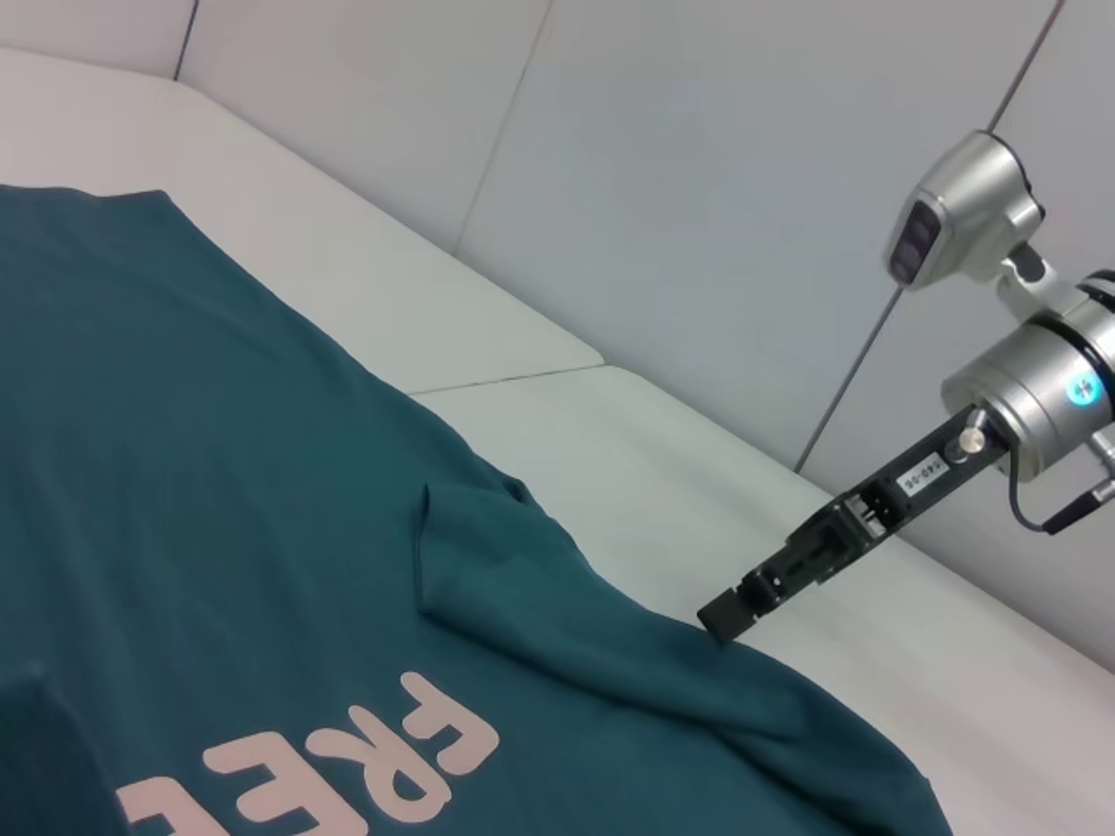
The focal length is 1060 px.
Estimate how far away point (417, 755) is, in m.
0.38
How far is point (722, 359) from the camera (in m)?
0.89
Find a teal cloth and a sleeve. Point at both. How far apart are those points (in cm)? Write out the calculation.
Teal cloth: at (250, 540), depth ≈ 45.6 cm
Sleeve: at (506, 579), depth ≈ 51.2 cm
Difference in the image plane ≈ 11.0 cm
Depth difference = 51.2 − 45.6 = 5.6 cm
Total distance = √(difference in the image plane² + depth difference²) = √(11.0² + 5.6²) = 12.3 cm
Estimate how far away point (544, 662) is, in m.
0.47
